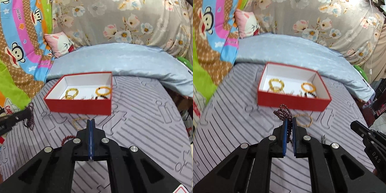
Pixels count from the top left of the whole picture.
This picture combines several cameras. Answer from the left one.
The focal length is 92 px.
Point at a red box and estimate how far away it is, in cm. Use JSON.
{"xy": [80, 106], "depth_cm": 27.4}
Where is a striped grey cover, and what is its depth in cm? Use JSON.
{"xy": [142, 119], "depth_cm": 24.4}
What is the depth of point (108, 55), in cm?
69.1
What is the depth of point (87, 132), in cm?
9.5
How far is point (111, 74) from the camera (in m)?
0.352
